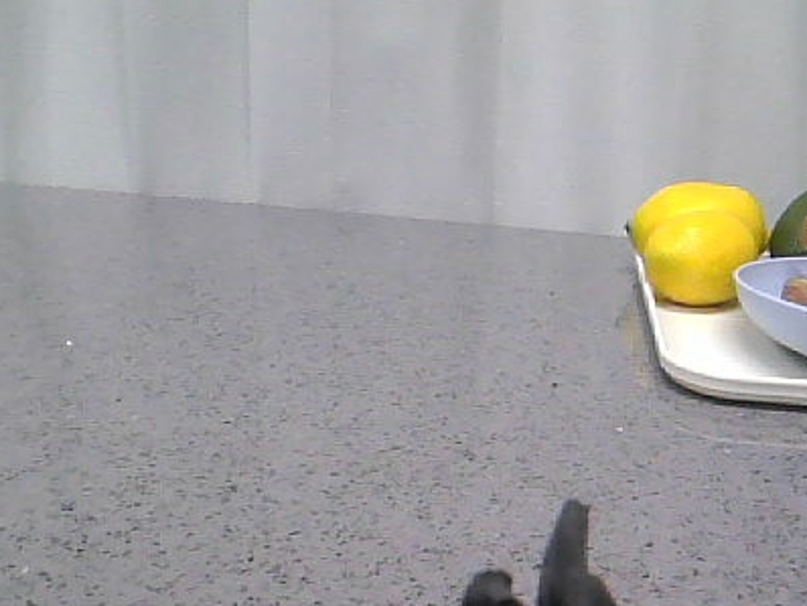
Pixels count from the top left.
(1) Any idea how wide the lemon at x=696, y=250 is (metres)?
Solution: 0.066
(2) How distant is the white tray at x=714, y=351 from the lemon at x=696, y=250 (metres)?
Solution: 0.077
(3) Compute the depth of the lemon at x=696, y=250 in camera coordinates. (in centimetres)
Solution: 56.8
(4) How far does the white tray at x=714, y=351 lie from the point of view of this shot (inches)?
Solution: 20.6
